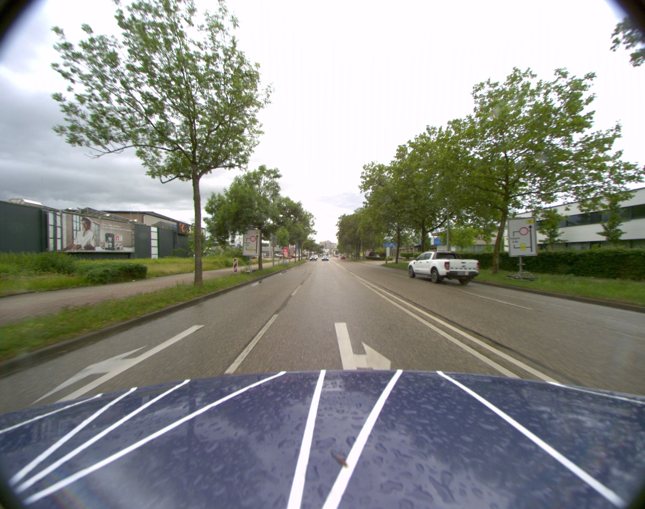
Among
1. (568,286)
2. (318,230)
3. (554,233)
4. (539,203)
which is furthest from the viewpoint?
(318,230)

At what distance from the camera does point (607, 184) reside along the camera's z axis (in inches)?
485

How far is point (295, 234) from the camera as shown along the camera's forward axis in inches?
1354

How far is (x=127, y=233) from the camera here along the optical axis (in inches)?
974

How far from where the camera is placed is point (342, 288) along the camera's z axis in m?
11.2

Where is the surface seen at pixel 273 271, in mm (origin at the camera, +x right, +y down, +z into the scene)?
(-4644, 1330, 21035)

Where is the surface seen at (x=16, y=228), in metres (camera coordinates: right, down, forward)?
(-21.82, -2.03, 16.09)

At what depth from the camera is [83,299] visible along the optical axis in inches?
329

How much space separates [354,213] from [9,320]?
58776 mm

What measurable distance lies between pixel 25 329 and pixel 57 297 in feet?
18.3

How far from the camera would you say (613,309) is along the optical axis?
7167mm

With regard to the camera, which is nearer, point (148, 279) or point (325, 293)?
point (325, 293)

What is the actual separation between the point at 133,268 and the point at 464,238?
3617 cm

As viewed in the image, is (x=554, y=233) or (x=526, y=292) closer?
(x=526, y=292)

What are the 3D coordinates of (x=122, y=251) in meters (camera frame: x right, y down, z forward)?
(-21.49, -0.62, 24.19)

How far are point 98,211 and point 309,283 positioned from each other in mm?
26783

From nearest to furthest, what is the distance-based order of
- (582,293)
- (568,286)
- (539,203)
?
(582,293), (568,286), (539,203)

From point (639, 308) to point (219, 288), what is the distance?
15.0 m

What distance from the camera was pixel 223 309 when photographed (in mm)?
7380

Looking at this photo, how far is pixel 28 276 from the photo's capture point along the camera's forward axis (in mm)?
9742

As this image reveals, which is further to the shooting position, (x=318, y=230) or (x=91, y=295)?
(x=318, y=230)

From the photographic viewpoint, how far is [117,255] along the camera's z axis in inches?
944

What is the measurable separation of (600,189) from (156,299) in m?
21.3
